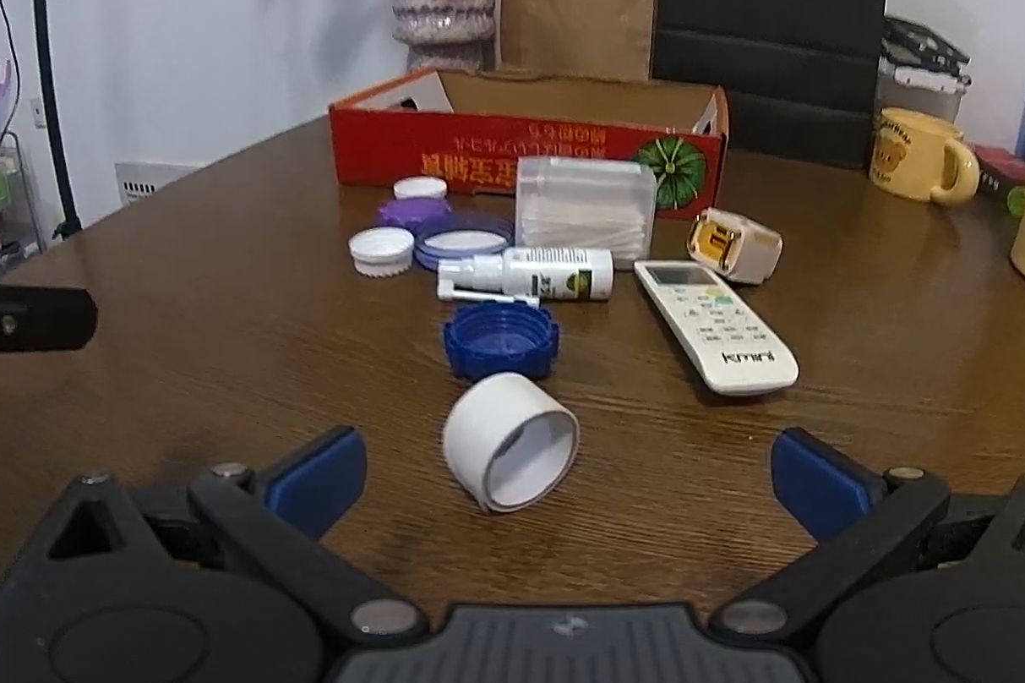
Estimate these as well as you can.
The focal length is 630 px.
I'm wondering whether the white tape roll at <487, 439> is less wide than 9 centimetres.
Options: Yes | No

Yes

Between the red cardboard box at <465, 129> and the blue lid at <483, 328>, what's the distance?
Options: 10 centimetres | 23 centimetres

23 centimetres

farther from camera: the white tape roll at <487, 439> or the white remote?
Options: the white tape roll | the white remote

the white remote

